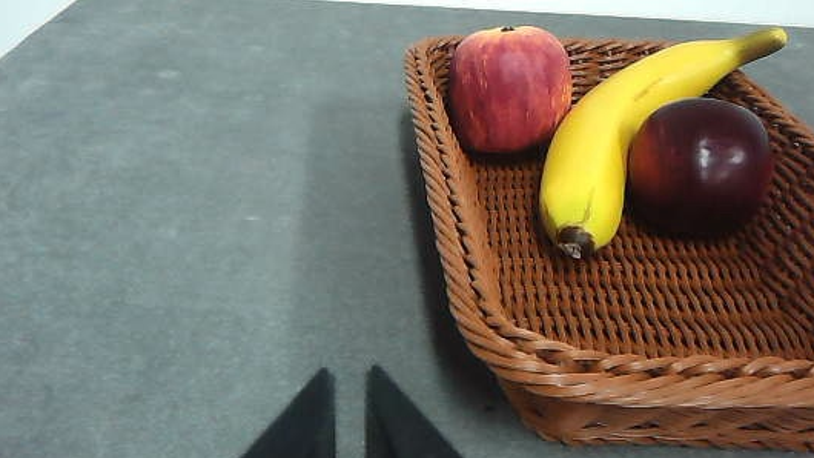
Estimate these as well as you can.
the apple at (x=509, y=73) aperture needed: 6.6cm.
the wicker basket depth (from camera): 29.3cm.
